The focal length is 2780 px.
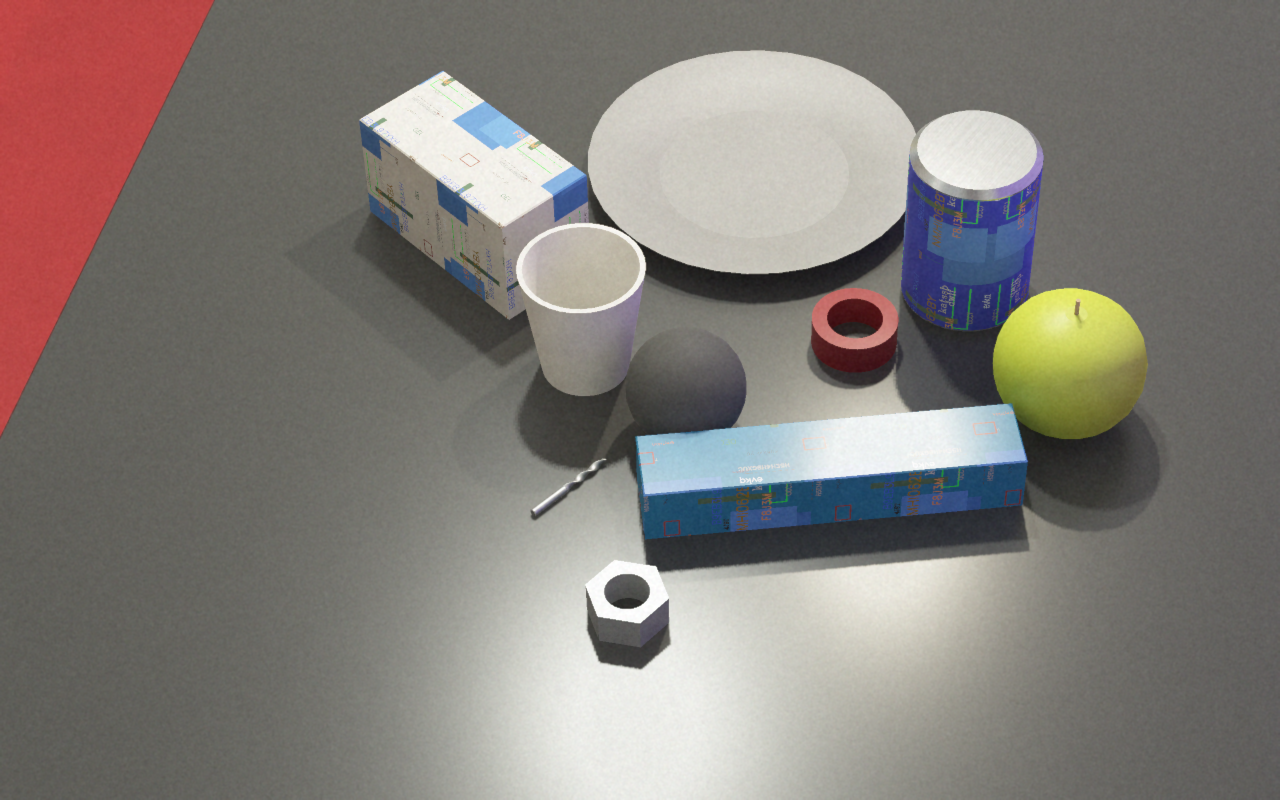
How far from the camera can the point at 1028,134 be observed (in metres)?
1.548

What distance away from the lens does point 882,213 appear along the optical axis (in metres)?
1.647

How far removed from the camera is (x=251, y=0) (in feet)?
5.970

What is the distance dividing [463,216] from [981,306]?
0.981ft

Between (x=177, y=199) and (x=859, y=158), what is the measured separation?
415 mm

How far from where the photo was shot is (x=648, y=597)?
4.779 feet

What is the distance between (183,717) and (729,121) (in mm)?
535

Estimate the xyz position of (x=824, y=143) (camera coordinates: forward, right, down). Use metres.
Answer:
(1.706, 0.113, -0.157)

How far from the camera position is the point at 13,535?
1.507 m

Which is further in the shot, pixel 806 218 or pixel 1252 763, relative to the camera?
pixel 806 218

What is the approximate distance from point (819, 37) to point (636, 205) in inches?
8.09

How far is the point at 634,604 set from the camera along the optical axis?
1.465 metres

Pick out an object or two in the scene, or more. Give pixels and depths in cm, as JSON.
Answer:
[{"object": "cup", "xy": [582, 282], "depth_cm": 157.6}]

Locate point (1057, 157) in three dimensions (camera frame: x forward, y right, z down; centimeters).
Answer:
(169.8, 25.5, -14.8)

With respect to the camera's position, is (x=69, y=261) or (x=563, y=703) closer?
(x=563, y=703)

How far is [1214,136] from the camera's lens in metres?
1.709

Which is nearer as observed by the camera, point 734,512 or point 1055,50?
point 734,512

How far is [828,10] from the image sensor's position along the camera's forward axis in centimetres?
180.0
